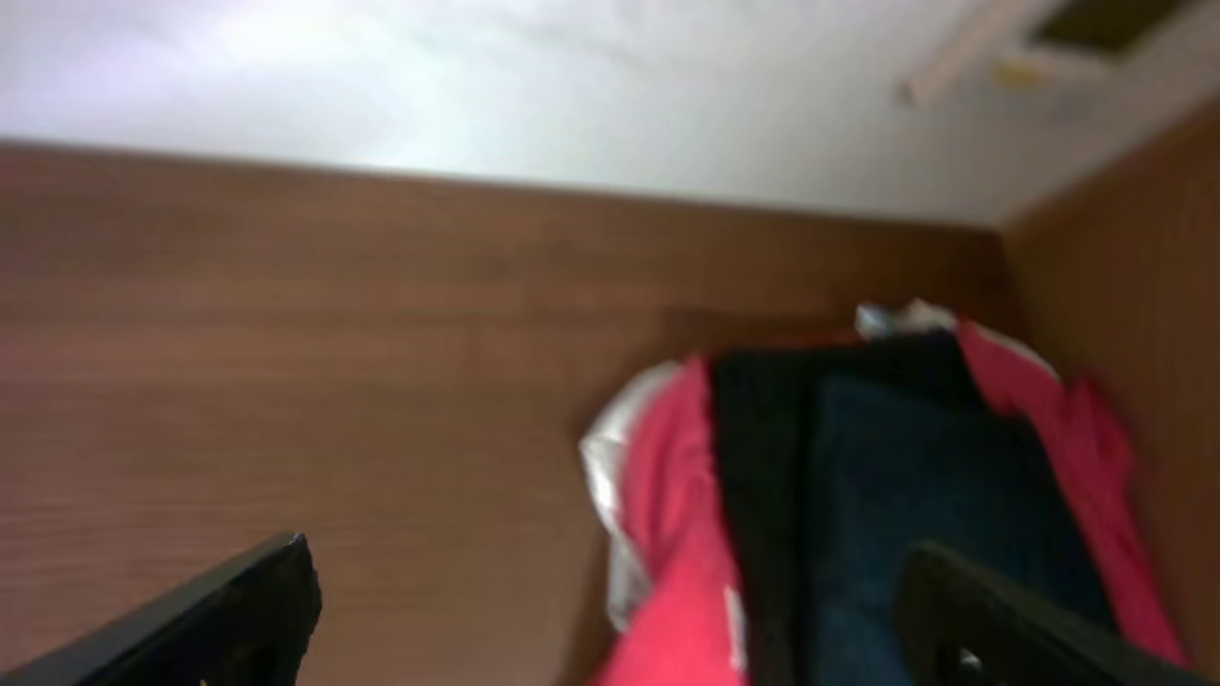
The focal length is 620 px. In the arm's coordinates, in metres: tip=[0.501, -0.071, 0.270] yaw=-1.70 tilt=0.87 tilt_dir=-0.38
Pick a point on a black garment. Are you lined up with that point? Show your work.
Black garment: pixel (765, 475)
Where the gripper would land, going straight down: (460, 595)
Error right in the image ≈ 0.175 m
Error up in the image ≈ 0.071 m
Image right, in the arm's axes = (cos(yaw), sin(yaw)) = (cos(-1.70), sin(-1.70)) = (-0.129, -0.992)
Image up, in the arm's axes = (-sin(yaw), cos(yaw)) = (0.992, -0.129)
Move = error right × image right + error up × image up = 0.175 × (-0.129, -0.992) + 0.071 × (0.992, -0.129) = (0.048, -0.183) m
New position = tip + move = (0.501, -0.071) + (0.048, -0.183) = (0.549, -0.254) m
Distance to move = √(0.048² + (-0.183)²) = 0.189 m
Lined up (within 0.02 m)? 0.189 ≥ 0.02, so no
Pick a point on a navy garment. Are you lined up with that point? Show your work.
Navy garment: pixel (915, 515)
Where the gripper would land, going straight down: (460, 595)
Error right in the image ≈ 0.274 m
Error up in the image ≈ 0.050 m
Image right, in the arm's axes = (cos(yaw), sin(yaw)) = (cos(-1.70), sin(-1.70)) = (-0.129, -0.992)
Image up, in the arm's axes = (-sin(yaw), cos(yaw)) = (0.992, -0.129)
Move = error right × image right + error up × image up = 0.274 × (-0.129, -0.992) + 0.050 × (0.992, -0.129) = (0.014, -0.278) m
New position = tip + move = (0.501, -0.071) + (0.014, -0.278) = (0.515, -0.349) m
Distance to move = √(0.014² + (-0.278)²) = 0.278 m
Lined up (within 0.02 m)? 0.278 ≥ 0.02, so no
